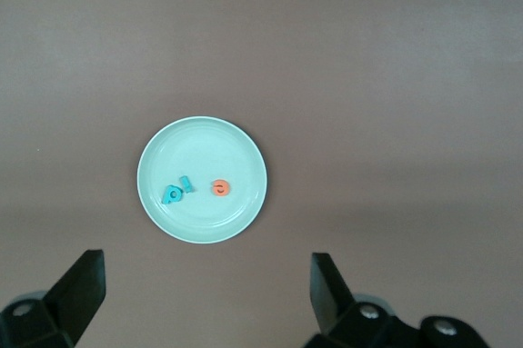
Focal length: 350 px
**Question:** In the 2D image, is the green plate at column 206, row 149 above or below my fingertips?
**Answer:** Above

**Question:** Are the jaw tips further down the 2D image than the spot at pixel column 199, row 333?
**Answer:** No

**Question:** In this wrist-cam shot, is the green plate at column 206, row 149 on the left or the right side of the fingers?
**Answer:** Left

